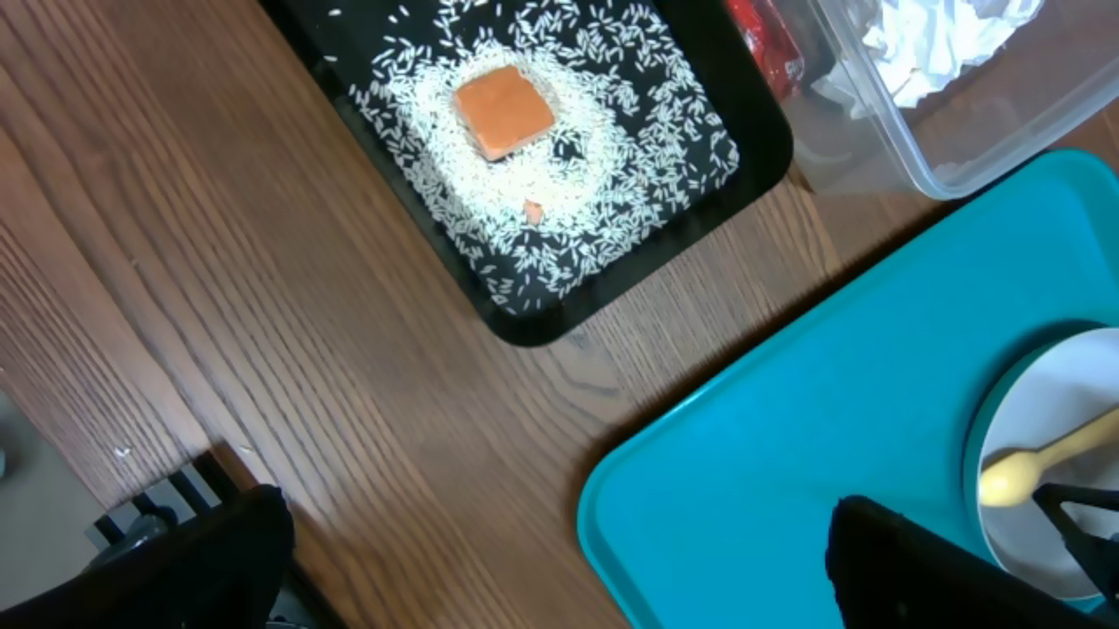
How wide is the orange cube at 504,107, so I know how far to open the claw? about 39 millimetres
Range to the desk at 263,315? about 297 millimetres
Estimate the distance from the camera to the orange cube at 504,107. about 281 millimetres
i need the depth for the black tray at 523,324 about 317 millimetres
